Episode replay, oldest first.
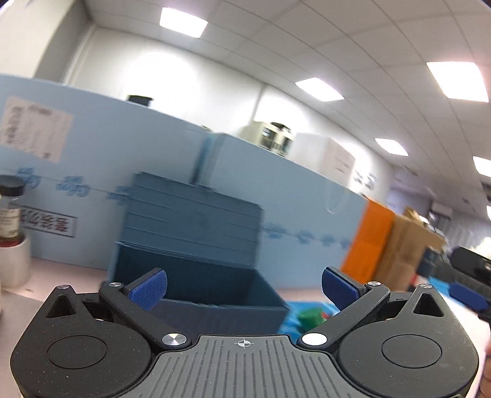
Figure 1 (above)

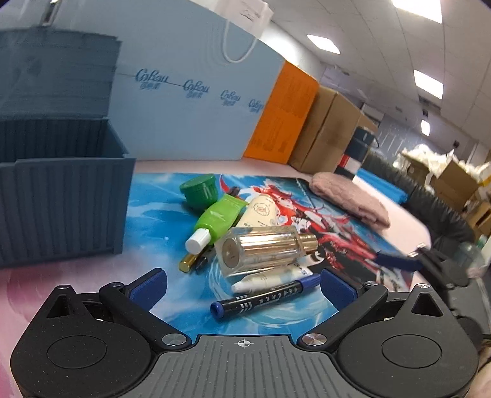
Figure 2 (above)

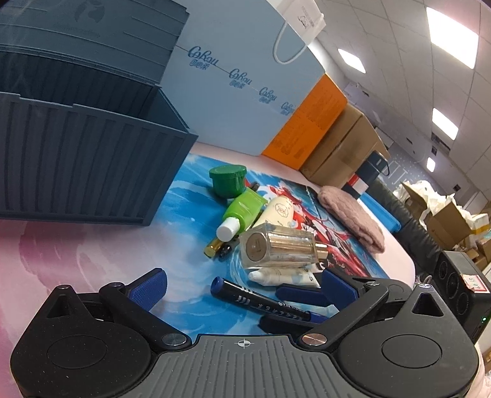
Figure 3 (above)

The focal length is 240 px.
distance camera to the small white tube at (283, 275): 9.1 inches.
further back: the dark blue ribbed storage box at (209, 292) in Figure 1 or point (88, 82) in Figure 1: Point (88, 82) in Figure 1.
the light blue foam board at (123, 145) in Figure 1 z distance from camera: 12.2 inches.
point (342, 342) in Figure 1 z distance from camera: 2.2 inches.
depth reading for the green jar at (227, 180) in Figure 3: 11.3 inches.
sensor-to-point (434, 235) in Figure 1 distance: 28.6 inches.
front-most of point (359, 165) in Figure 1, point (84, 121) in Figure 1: Point (84, 121) in Figure 1.
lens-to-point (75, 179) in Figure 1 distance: 11.2 inches.
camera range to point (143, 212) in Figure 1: 11.5 inches.
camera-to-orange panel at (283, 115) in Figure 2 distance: 24.2 inches.
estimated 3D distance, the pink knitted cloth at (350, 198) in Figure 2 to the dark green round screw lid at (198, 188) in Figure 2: 15.9 inches.
